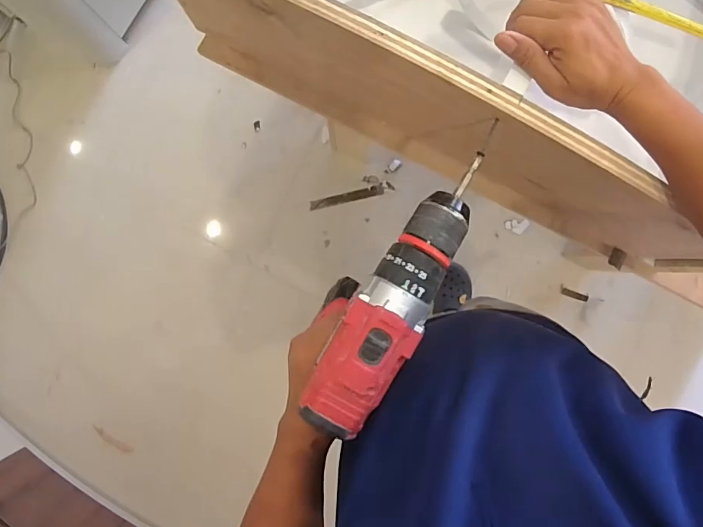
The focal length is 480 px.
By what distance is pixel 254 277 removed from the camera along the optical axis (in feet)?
4.467

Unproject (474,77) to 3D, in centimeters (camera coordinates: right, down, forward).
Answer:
(9.3, -14.5, 34.1)

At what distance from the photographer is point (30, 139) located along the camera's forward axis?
4.465 ft

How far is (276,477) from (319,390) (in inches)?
5.77

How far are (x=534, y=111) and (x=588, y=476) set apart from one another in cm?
27.3

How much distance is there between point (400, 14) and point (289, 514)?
0.582m

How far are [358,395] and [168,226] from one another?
122.3cm

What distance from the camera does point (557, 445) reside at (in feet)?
0.783

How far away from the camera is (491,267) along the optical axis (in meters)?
1.372

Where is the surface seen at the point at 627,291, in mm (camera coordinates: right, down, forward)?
(813, 105, 1242)

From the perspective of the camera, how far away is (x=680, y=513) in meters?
0.159

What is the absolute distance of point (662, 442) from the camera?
21.2 centimetres

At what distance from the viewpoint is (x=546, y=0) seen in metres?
0.322

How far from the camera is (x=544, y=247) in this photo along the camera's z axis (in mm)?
1328

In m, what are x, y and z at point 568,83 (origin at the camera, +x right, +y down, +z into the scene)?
(0.164, -0.138, 0.316)

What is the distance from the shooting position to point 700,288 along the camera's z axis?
55.2cm
